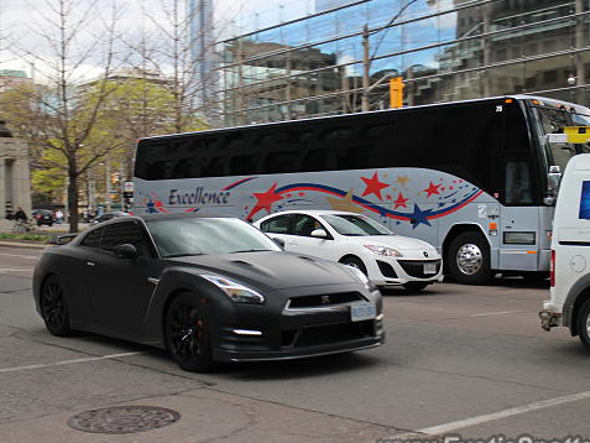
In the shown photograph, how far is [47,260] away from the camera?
960 centimetres

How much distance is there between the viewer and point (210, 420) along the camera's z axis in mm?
5606

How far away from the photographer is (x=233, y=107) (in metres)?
49.5

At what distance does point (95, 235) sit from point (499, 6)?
30793mm

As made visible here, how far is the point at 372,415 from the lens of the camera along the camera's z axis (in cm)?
566

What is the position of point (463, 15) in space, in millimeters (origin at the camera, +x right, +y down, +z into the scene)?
(8070, -9885, 37590)

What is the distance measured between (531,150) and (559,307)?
844cm

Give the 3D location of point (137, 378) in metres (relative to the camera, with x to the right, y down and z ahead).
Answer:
(-1.43, 1.42, 7.08)

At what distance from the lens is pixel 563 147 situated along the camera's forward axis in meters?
16.2

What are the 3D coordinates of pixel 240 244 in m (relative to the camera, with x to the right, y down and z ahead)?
(-0.58, 0.24, 8.34)

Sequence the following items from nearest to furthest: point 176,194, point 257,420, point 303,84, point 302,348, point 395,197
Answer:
point 257,420
point 302,348
point 395,197
point 176,194
point 303,84

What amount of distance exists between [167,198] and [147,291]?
16.6 metres

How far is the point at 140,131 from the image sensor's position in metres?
39.4

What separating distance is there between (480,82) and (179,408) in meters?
33.1

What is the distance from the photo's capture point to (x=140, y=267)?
797cm

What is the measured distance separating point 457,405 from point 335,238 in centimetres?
856

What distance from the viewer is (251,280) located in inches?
278

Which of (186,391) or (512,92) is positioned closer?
(186,391)

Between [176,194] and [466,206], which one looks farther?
[176,194]

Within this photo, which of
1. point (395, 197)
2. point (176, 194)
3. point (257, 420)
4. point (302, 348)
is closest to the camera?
point (257, 420)

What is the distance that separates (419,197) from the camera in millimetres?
17900

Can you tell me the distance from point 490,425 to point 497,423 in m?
0.06
